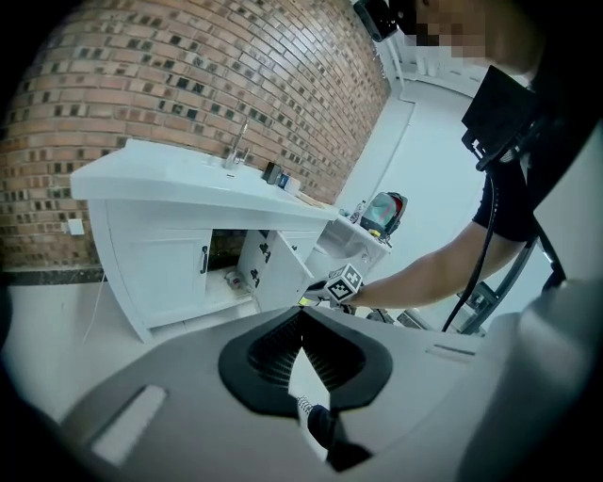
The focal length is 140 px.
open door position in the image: 275,275
